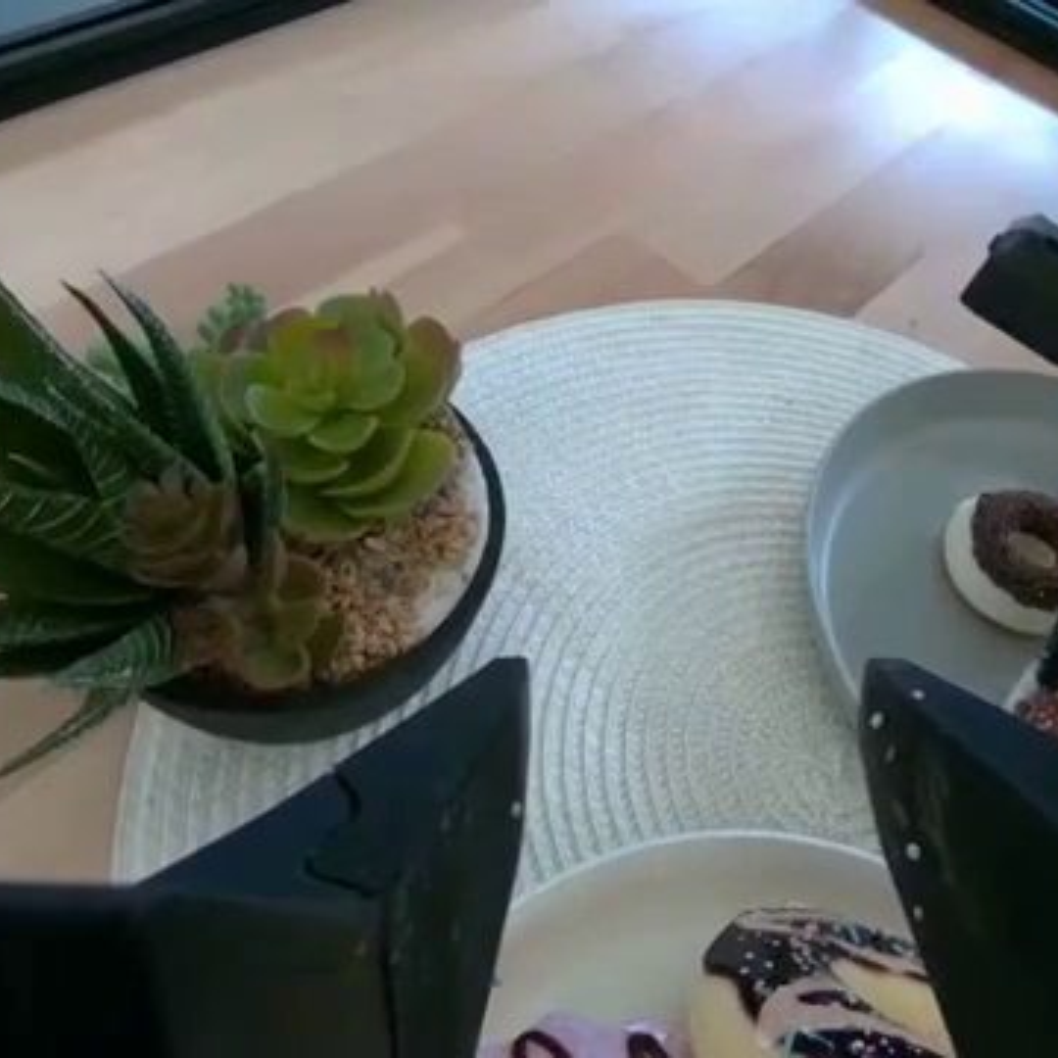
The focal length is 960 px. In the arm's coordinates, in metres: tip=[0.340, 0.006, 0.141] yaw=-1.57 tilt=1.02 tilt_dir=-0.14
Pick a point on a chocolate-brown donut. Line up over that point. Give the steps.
Chocolate-brown donut: at (1021, 512)
Spot straight below the gripper: (496, 978)
Gap right in the picture ≈ 0.160 m
Gap up in the picture ≈ 0.143 m
Picture right, in the arm's axes = (cos(yaw), sin(yaw)) = (cos(-1.57), sin(-1.57)) = (0.001, -1.000)
Picture up, in the arm's axes = (-sin(yaw), cos(yaw)) = (1.000, 0.001)
Move = gap right * picture right + gap up * picture up = 0.160 * (0.001, -1.000) + 0.143 * (1.000, 0.001) = (0.143, -0.160) m
Target = tip + move = (0.340, 0.006) + (0.143, -0.160) = (0.483, -0.154) m
Distance to move = sqrt(0.143^2 + (-0.160)^2) = 0.215 m
Lined up before moving (within 0.02 m)? 0.215 >= 0.02, so no
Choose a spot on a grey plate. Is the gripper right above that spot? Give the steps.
Grey plate: at (974, 430)
Spot straight below the gripper: (496, 978)
Gap right in the picture ≈ 0.166 m
Gap up in the picture ≈ 0.194 m
Picture right, in the arm's axes = (cos(yaw), sin(yaw)) = (cos(-1.57), sin(-1.57)) = (0.001, -1.000)
Picture up, in the arm's axes = (-sin(yaw), cos(yaw)) = (1.000, 0.001)
Move = gap right * picture right + gap up * picture up = 0.166 * (0.001, -1.000) + 0.194 * (1.000, 0.001) = (0.194, -0.166) m
Target = tip + move = (0.340, 0.006) + (0.194, -0.166) = (0.534, -0.160) m
Distance to move = sqrt(0.194^2 + (-0.166)^2) = 0.255 m
Lined up (within 0.02 m)? 0.255 >= 0.02, so no
